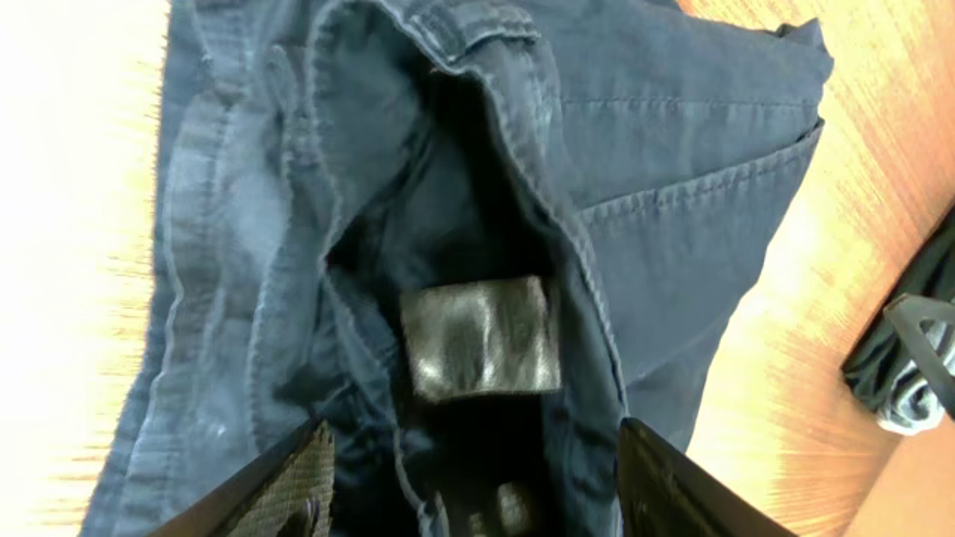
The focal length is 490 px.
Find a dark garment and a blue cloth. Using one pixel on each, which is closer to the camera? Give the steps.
Dark garment: at (887, 382), depth ~ 51.5 cm
Blue cloth: at (415, 143), depth ~ 12.9 cm
Comparison: 12.9 < 51.5
Closer to the camera: blue cloth
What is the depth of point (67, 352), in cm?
14.8
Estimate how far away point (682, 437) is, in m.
0.240
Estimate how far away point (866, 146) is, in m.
0.371
